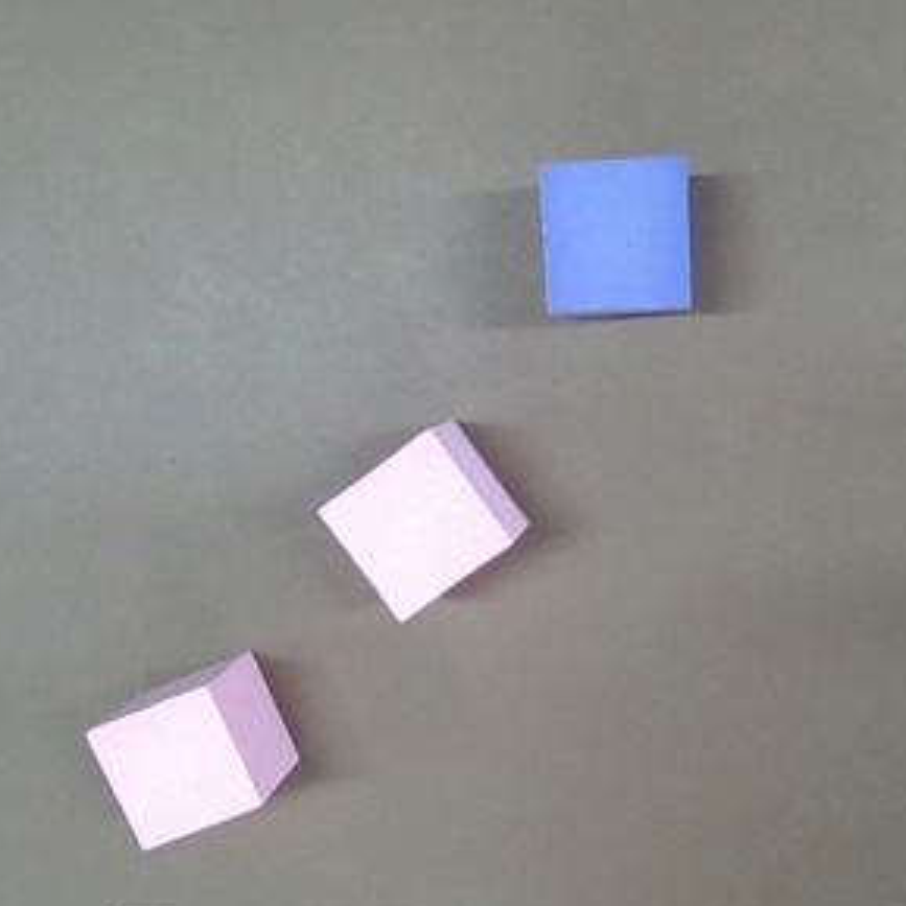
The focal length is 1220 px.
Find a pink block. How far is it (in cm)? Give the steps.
Pixel: (424, 521)
Edges: (382, 461), (466, 574)
Apparent size = sqrt((466 - 382)^2 + (574 - 461)^2) = 141 px
True size ≈ 5.9 cm
Distance = focal length * true size / apparent size = 1220 * 5.9 / 141 = 51.0 cm
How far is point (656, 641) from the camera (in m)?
0.578
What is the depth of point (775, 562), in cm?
57.0
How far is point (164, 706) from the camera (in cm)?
53.0
